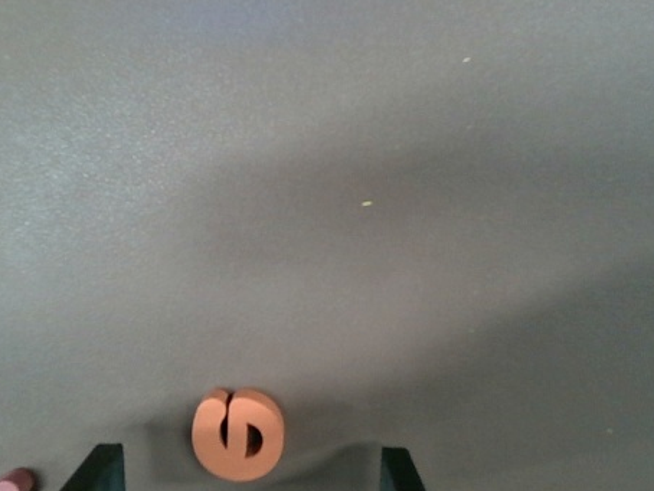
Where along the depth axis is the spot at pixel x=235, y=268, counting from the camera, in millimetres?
153 millimetres
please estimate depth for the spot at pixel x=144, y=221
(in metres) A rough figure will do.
0.15 metres
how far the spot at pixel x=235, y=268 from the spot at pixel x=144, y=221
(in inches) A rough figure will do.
1 inch
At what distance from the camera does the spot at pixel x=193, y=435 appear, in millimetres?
154 millimetres
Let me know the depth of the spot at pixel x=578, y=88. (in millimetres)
149 millimetres
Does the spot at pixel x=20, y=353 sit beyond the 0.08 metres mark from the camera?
yes
